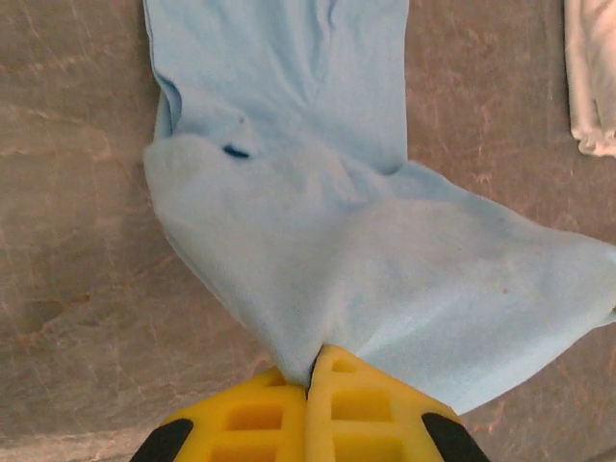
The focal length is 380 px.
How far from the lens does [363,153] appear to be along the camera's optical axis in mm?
299

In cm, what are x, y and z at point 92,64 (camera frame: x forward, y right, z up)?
(21.1, -11.8, 9.4)

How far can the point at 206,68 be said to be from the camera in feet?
0.78

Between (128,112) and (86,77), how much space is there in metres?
0.03

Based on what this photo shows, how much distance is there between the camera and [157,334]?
0.729ft

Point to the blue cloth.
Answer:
(318, 250)

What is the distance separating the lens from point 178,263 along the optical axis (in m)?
0.23

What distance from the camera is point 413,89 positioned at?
13.48 inches

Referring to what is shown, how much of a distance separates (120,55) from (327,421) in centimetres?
23.3

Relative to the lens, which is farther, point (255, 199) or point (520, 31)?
point (520, 31)

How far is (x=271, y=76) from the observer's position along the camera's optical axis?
0.26 m

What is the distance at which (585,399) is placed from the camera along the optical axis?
487 mm

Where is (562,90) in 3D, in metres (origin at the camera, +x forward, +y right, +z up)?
(0.485, 0.335, 0.182)

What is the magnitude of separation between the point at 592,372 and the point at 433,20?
0.49m

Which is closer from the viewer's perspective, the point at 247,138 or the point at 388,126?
the point at 247,138

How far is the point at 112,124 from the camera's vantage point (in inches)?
8.46

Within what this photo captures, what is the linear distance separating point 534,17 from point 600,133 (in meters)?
0.16

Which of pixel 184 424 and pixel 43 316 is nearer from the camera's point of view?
pixel 184 424
